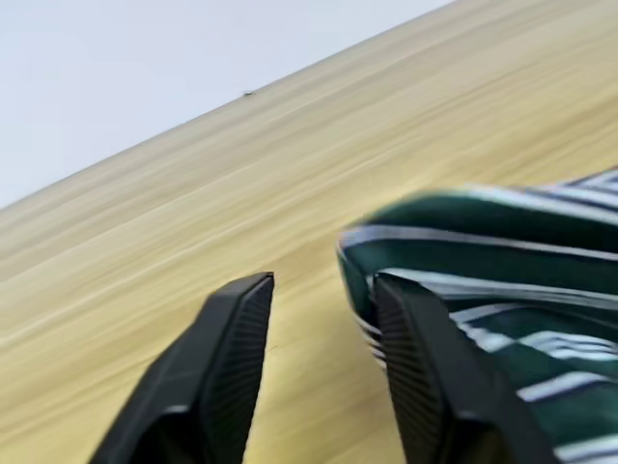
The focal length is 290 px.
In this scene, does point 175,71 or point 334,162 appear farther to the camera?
point 175,71

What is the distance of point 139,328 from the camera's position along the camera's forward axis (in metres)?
0.202

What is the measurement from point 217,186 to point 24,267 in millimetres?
231

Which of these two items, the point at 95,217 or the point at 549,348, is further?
the point at 95,217

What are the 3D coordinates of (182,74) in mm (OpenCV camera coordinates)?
(-206, -278, 464)

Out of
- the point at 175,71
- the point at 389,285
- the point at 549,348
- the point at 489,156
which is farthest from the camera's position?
the point at 175,71

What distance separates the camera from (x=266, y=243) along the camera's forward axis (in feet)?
0.748

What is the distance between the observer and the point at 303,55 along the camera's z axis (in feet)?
1.639

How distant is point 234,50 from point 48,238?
37.6 centimetres

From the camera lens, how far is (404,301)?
0.073m

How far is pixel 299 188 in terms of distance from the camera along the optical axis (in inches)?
10.44

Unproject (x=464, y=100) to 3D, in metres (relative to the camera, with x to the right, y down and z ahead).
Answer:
(0.148, -0.146, 0.285)

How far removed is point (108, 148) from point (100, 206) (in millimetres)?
186

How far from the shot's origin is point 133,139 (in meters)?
0.503

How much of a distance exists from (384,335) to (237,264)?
0.521ft

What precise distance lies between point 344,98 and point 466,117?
171mm

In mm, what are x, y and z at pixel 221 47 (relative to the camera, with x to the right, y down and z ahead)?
(-143, -316, 457)

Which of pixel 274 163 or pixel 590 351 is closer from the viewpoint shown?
pixel 590 351

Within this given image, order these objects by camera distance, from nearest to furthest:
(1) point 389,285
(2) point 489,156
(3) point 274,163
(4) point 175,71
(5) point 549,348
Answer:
(1) point 389,285 → (5) point 549,348 → (2) point 489,156 → (3) point 274,163 → (4) point 175,71

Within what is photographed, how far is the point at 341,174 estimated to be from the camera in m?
0.262

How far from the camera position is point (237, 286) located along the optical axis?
81 millimetres

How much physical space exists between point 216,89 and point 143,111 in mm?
125

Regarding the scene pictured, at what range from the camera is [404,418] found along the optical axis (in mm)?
68
